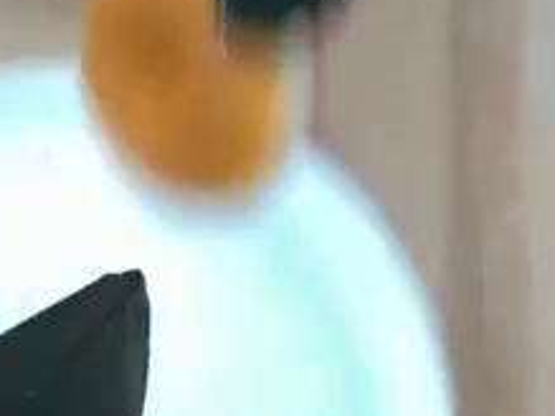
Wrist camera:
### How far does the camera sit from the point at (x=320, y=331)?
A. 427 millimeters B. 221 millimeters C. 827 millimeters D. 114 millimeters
B

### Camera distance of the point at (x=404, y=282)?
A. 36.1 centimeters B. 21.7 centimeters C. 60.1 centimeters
B

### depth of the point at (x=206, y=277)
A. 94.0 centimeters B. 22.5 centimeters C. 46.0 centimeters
B

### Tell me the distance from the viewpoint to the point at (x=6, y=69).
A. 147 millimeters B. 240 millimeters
B

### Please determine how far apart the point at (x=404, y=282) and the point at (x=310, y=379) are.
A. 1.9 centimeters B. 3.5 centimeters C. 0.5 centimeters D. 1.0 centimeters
B

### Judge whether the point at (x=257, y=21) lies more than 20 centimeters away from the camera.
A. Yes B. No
B

